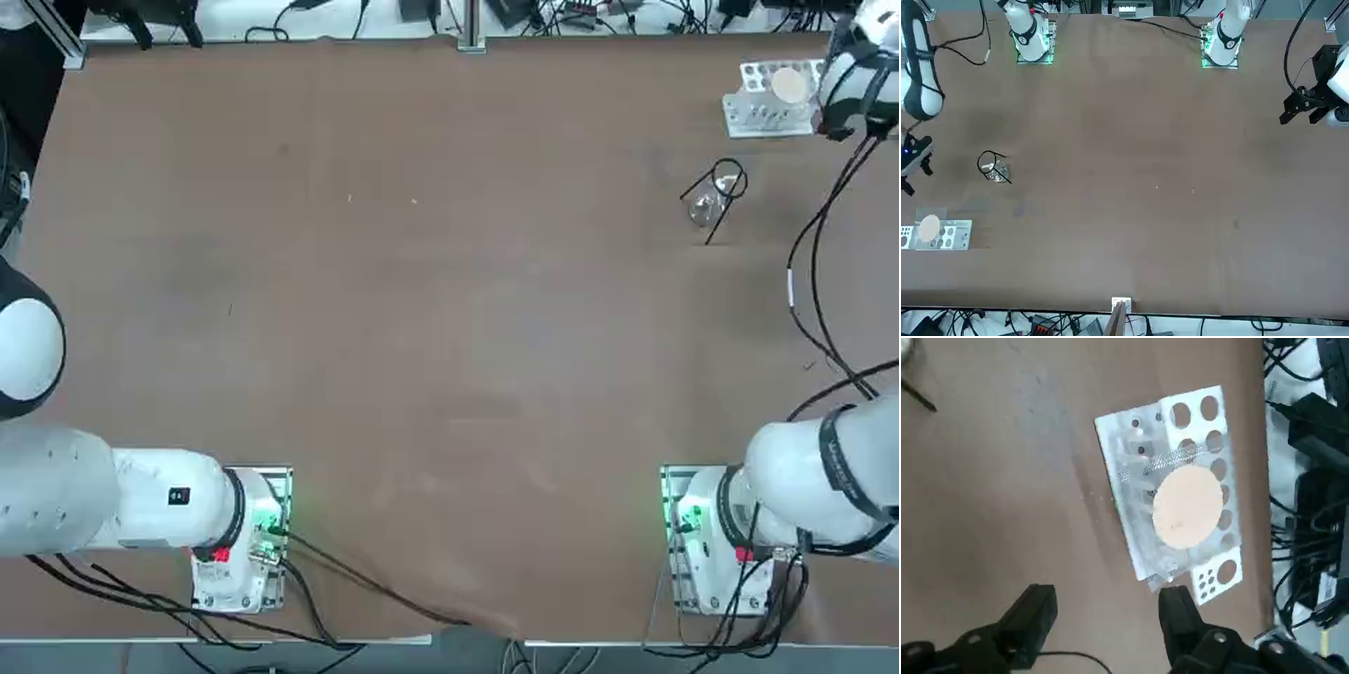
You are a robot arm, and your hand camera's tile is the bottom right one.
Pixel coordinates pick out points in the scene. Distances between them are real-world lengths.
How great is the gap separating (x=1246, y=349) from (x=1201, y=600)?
1.123ft

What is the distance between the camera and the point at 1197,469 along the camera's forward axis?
258 mm

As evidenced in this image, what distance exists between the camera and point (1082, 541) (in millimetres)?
334

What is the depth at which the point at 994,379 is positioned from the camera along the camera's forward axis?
0.262 m

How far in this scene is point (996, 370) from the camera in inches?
10.27

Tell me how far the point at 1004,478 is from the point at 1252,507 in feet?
1.217

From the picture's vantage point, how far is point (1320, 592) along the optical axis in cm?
49.5

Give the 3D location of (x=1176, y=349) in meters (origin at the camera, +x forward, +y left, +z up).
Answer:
(0.331, -0.062, 0.196)

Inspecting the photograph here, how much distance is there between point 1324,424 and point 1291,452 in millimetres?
75

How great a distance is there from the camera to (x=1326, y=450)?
1.333ft

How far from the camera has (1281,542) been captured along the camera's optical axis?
48.1cm

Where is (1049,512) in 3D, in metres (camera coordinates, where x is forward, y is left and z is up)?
(0.310, 0.089, -0.004)

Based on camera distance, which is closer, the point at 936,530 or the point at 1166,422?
the point at 1166,422

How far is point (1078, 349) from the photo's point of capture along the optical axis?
0.286 m

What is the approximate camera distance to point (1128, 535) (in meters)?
0.351

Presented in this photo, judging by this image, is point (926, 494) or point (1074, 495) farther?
point (1074, 495)

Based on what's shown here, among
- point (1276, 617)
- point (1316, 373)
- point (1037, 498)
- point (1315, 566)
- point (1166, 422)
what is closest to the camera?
point (1166, 422)

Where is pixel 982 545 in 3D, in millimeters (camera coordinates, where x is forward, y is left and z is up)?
(288, 155, -39)

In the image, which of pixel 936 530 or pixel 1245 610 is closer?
pixel 936 530

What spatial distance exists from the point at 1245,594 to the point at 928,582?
469 mm

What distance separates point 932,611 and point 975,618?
1.69 inches

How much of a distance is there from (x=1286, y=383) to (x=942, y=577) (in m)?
0.535

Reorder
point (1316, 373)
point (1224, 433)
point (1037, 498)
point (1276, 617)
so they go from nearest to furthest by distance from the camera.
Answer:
point (1224, 433) < point (1037, 498) < point (1316, 373) < point (1276, 617)
